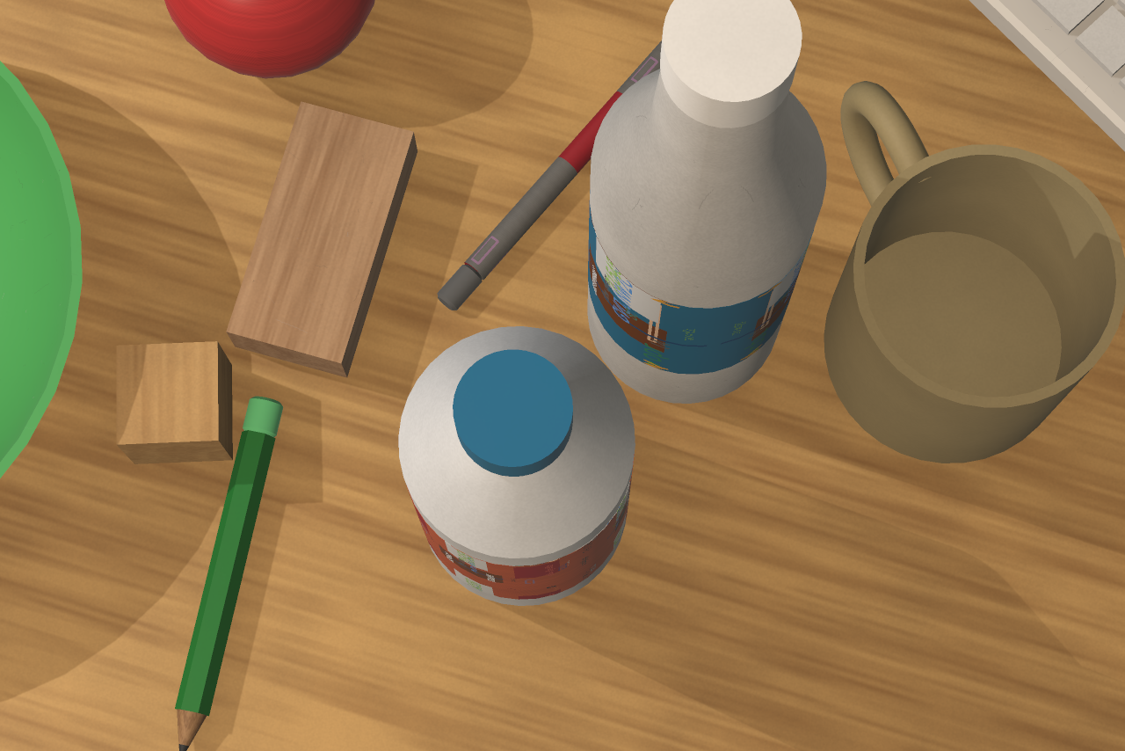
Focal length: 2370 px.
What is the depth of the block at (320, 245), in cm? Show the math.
Physical size ≈ 7.8 cm
Edges: (285, 359), (360, 117)
Size in pixels = √((360 − 285)² + (359 − 117)²) = 253 px
Depth = focal length × physical size / size in pixels = 2370 × 7.8 / 253 = 73.1 cm
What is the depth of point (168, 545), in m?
0.72
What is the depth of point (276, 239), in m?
0.72
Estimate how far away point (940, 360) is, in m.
0.73
